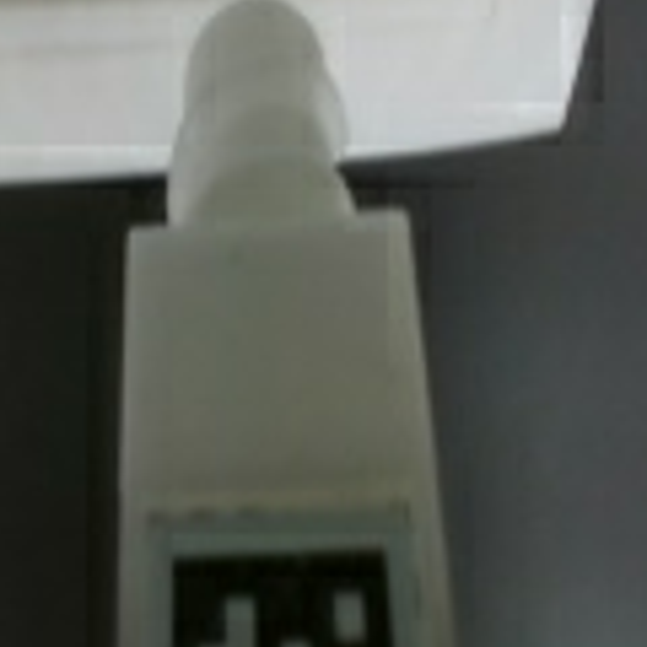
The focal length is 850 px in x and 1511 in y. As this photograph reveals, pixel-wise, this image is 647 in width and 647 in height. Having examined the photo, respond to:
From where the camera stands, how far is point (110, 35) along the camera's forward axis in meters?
0.168

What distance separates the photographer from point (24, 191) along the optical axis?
0.219 meters

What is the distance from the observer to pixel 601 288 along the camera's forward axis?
26.4 cm

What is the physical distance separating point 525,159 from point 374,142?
0.065m

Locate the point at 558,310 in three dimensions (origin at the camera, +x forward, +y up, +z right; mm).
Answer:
(267, 2, 70)

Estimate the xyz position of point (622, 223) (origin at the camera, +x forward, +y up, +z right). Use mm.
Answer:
(254, 16, 84)

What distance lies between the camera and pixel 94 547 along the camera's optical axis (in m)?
0.292

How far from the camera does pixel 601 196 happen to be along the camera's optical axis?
0.248 meters

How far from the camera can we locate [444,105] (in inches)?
7.37

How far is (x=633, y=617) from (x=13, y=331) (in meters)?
0.245

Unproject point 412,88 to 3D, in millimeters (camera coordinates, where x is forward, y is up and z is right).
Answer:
(184, 28, 19)

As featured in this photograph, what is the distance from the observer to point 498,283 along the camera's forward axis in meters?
0.258

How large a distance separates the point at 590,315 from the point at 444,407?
4.6cm

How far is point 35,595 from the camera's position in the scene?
301mm

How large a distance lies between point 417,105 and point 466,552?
15.3 centimetres

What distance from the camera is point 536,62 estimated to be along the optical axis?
0.186m
